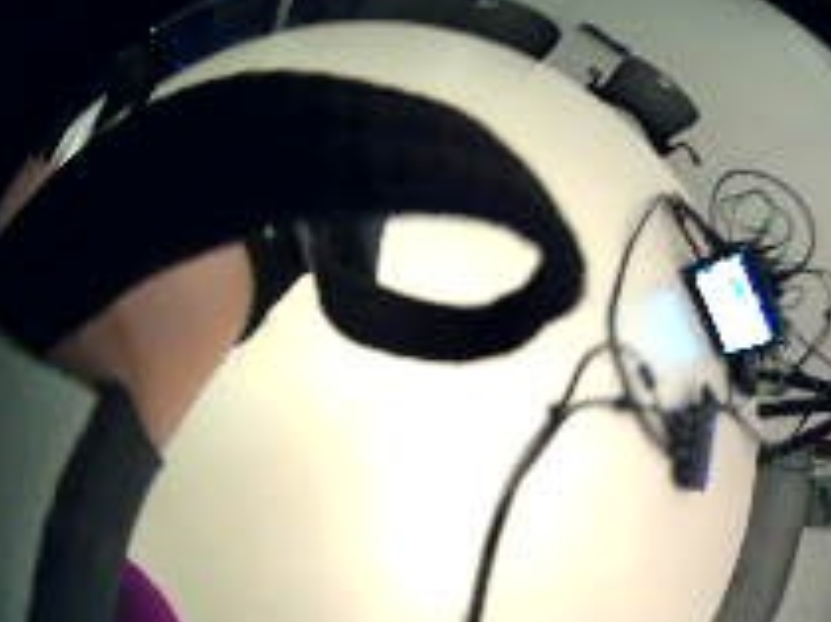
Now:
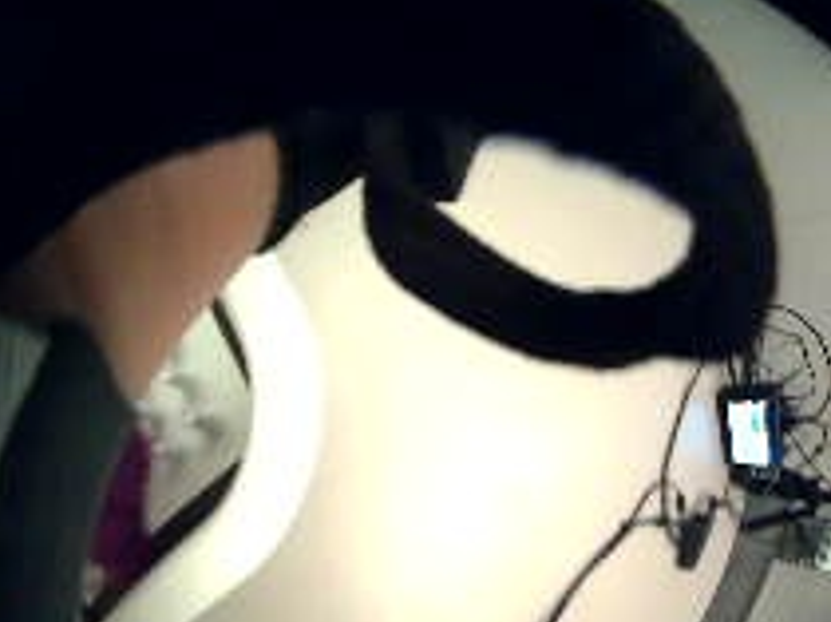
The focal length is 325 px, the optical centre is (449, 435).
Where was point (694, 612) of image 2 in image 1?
[718, 557]
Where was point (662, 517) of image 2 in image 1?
[625, 396]
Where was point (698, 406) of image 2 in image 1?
[652, 263]
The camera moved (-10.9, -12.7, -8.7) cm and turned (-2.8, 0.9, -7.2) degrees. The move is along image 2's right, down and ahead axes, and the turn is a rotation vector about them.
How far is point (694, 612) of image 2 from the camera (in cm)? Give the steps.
Match in image 1: (718, 557)
Lens distortion: too large to triangulate
Estimated depth: about 41.2 cm
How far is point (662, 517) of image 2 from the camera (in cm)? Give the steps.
Match in image 1: (625, 396)
Lens distortion: too large to triangulate
Estimated depth: about 34.0 cm
